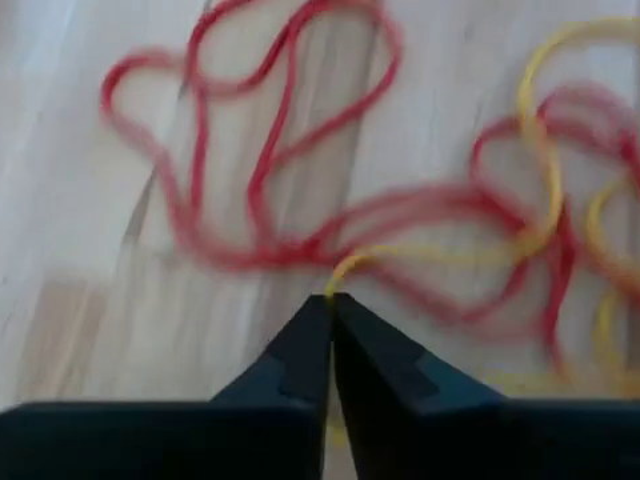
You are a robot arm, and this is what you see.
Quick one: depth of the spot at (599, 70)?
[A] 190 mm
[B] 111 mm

[B] 111 mm

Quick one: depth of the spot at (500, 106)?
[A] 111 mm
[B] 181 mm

[A] 111 mm

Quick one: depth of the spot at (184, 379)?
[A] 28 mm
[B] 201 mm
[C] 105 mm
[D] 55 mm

[C] 105 mm

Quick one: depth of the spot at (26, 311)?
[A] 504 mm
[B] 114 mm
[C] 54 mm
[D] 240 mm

[B] 114 mm

